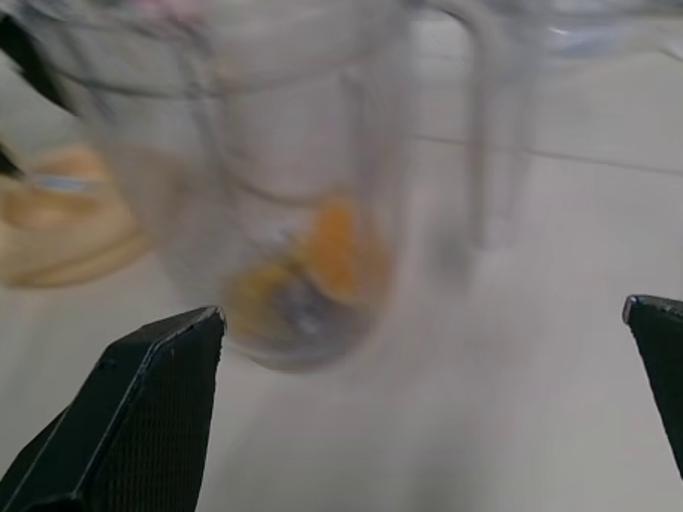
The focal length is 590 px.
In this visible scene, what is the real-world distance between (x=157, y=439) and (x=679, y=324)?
74 millimetres

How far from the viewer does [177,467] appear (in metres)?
0.076

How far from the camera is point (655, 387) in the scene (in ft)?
0.299

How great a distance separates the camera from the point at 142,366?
72mm

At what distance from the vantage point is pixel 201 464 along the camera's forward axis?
0.086 metres

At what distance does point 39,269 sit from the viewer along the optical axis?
0.359 metres

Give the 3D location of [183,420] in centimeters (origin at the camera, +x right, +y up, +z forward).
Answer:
(-2.1, -2.2, 8.0)

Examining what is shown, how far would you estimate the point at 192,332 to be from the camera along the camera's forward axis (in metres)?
0.087

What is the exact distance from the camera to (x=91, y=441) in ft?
0.201

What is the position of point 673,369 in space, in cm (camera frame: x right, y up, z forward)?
(5.0, -1.7, 8.5)

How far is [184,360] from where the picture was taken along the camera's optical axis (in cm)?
8.3

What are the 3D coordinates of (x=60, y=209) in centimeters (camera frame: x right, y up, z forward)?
(-18.3, 3.0, 39.0)

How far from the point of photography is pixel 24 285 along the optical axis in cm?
36.4

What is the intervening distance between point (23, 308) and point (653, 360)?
1.163ft
